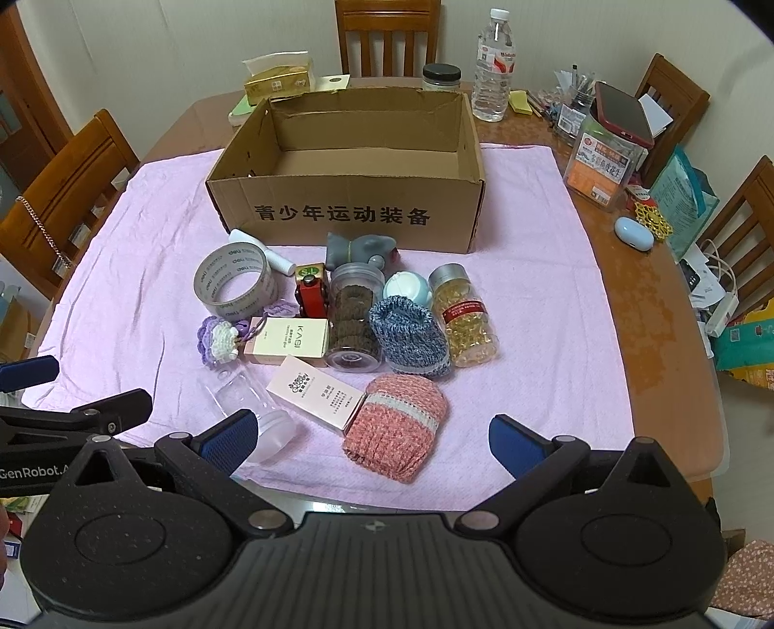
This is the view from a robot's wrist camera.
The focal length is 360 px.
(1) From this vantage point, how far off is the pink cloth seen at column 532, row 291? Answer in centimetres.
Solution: roughly 36.8 cm
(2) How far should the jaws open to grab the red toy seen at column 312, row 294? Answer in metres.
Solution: roughly 0.028 m
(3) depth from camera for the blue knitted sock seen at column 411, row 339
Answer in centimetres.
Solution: roughly 27.8 cm
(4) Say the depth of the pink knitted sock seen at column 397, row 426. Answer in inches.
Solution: roughly 10.9 in
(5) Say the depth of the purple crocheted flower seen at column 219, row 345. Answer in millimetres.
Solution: roughly 324 mm
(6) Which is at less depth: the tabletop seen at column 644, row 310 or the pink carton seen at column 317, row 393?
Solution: the pink carton
